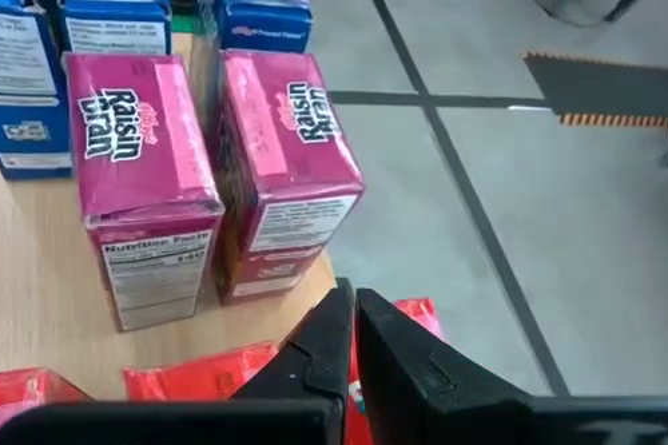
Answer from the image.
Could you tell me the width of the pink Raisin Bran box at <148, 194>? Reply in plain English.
My estimate is 4.0 centimeters.

